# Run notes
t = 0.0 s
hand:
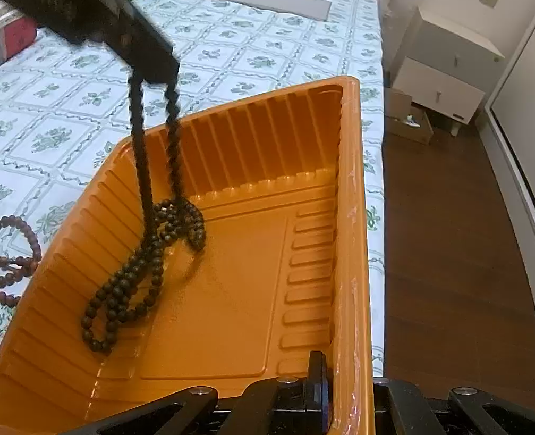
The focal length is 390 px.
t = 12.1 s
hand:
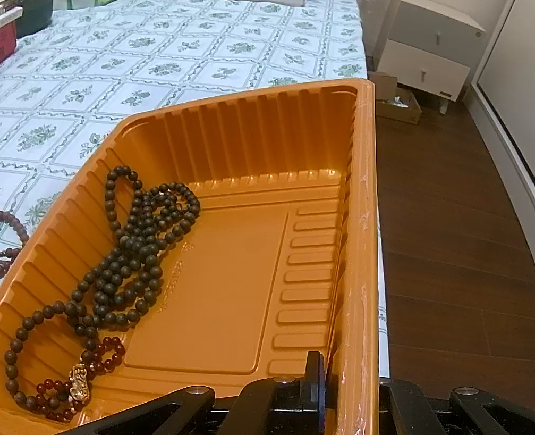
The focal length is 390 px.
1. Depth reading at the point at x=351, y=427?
Looking through the camera, the point at x=351, y=427 is about 3.5 in away.
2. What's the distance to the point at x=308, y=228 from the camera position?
Relative to the camera, the point at x=308, y=228 sits at a depth of 10.0 in.
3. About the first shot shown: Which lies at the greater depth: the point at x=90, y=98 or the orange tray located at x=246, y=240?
Of the point at x=90, y=98 and the orange tray located at x=246, y=240, the one with the larger depth is the point at x=90, y=98.
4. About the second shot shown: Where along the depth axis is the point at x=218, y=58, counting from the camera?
The estimated depth of the point at x=218, y=58 from the camera is 22.1 in.
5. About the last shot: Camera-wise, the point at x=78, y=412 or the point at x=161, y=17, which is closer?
Of the point at x=78, y=412 and the point at x=161, y=17, the shallower in depth is the point at x=78, y=412.
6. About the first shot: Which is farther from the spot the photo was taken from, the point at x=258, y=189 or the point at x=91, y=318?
Of the two, the point at x=258, y=189 and the point at x=91, y=318, the farther is the point at x=258, y=189.
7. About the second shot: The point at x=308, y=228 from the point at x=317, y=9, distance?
Going straight from the point at x=308, y=228 to the point at x=317, y=9 covers 31.0 in.
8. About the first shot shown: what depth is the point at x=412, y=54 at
Relative to the camera, the point at x=412, y=54 sits at a depth of 60.3 in.
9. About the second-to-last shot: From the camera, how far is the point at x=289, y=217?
From where the picture was taken, the point at x=289, y=217 is about 10.1 in away.
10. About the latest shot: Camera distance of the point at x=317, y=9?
From the look of it, the point at x=317, y=9 is 33.7 in from the camera.
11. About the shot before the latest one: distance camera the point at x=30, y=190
Along the camera's viewing axis, the point at x=30, y=190 is 13.2 in out.
